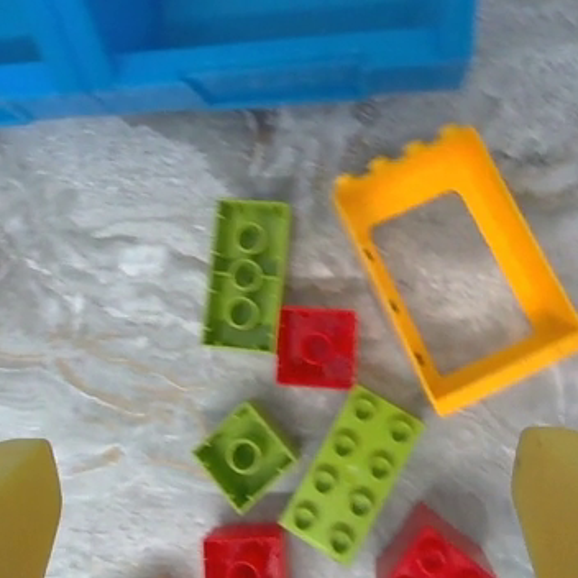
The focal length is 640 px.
Please check if the fingers are aligned to the bricks at column 314, row 345 within 4.5cm.
Answer: Nope.
Please estimate how far the bricks at column 314, row 345 lies ahead of the gripper tips along its pointing axis. (Unit: cm) No need to be exact.
Answer: 15cm.
